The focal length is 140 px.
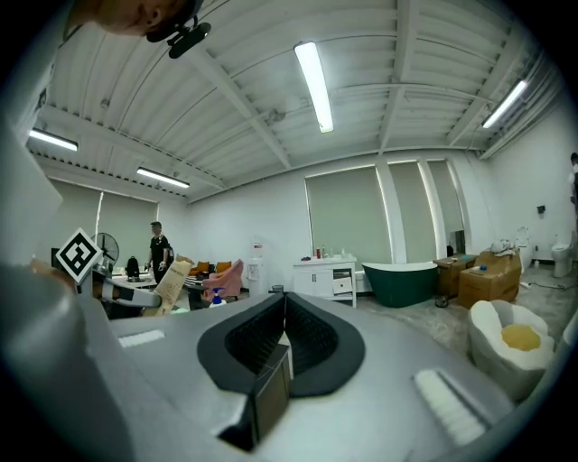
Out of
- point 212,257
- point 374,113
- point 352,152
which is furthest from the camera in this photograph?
point 212,257

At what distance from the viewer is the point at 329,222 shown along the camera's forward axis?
2.600 meters

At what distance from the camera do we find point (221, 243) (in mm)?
3426

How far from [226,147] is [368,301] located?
3.562 m

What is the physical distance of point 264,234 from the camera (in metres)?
3.016

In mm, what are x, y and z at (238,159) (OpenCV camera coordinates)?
(-948, -1370, 2506)

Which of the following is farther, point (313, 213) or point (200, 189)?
point (200, 189)

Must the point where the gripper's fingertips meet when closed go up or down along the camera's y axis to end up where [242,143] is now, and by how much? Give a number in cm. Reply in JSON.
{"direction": "up", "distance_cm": 149.5}

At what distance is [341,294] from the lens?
184.1cm

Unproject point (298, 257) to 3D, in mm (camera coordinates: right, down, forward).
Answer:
(249, 611, 2695)

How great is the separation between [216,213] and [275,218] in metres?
1.886

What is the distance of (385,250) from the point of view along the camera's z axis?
218.8 cm

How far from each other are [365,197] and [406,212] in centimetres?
86.3

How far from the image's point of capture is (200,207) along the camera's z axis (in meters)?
3.906

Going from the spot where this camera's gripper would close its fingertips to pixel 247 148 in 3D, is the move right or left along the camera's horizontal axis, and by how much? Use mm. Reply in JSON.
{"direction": "left", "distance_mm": 684}

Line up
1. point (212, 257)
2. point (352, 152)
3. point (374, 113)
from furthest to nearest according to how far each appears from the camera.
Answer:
point (212, 257) > point (352, 152) > point (374, 113)

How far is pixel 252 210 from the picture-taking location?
3197 millimetres

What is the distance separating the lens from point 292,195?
2.897 m

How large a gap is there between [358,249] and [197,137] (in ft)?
11.150

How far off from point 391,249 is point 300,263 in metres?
1.731

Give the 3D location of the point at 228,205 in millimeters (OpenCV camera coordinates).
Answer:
(-1530, -590, 3483)

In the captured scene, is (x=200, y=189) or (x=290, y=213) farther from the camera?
(x=200, y=189)

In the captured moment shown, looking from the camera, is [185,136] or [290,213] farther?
[290,213]

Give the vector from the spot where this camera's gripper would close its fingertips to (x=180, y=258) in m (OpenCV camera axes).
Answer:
(-0.205, 0.010, 0.124)

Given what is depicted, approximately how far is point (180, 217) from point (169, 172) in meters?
1.889

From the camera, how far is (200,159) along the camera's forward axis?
89.49 inches

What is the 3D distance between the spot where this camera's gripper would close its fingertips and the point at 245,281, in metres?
3.276
